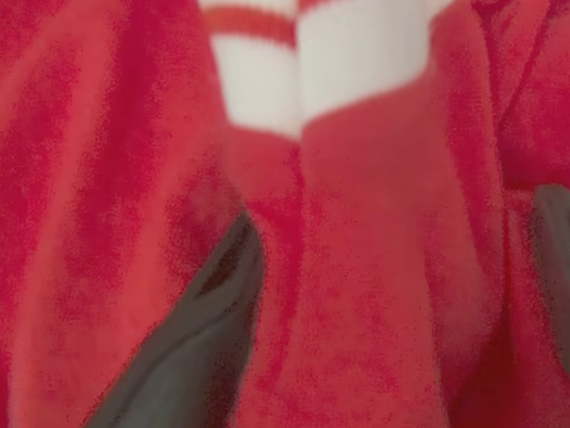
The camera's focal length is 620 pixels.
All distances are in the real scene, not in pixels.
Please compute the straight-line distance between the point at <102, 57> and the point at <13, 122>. Roughly 2.3 centimetres.
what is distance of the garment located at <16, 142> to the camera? It's 13.6 centimetres away.
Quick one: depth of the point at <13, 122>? That's 13.5 centimetres.
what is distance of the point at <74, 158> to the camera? Around 12.9 centimetres.
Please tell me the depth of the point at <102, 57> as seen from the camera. Somewhere near 12.7 centimetres.
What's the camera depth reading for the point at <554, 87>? The camera is 11.7 centimetres from the point at <554, 87>.
